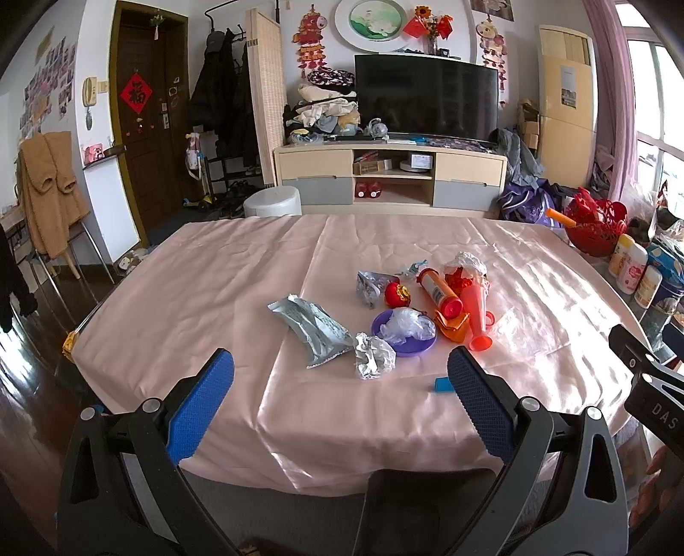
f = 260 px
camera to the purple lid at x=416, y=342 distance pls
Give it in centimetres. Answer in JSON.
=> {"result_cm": 28.3}
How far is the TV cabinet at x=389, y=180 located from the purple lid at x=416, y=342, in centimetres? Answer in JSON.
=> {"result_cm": 160.1}
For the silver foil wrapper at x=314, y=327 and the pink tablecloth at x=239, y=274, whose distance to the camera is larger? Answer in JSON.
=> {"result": "pink tablecloth"}
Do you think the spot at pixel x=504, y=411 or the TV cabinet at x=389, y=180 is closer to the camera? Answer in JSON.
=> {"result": "spot at pixel x=504, y=411"}
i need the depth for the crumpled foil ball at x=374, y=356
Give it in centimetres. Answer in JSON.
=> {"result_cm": 26.0}
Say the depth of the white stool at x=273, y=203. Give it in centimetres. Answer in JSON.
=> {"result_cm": 127.6}
